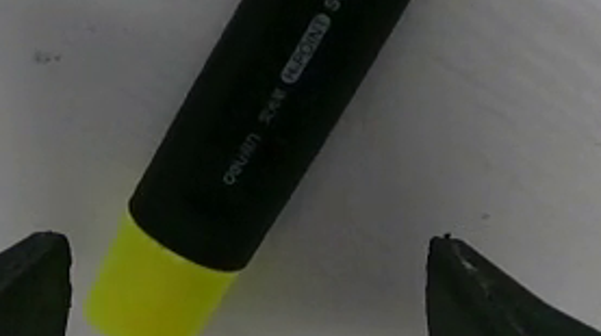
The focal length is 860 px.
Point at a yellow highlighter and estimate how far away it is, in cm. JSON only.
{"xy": [313, 22], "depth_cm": 14.4}
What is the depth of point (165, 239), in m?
0.17
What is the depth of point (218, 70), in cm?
15.4
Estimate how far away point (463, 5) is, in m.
0.15
